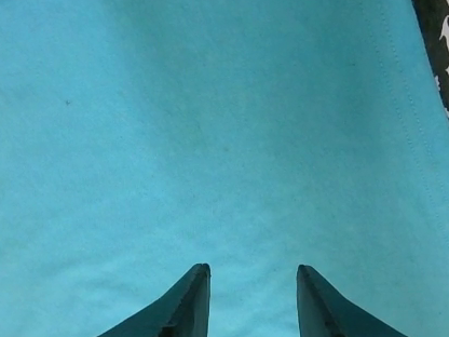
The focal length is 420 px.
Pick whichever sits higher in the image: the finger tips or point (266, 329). the finger tips
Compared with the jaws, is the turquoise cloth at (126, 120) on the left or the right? left
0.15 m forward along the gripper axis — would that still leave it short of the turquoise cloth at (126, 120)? no
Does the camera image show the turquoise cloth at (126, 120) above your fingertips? yes
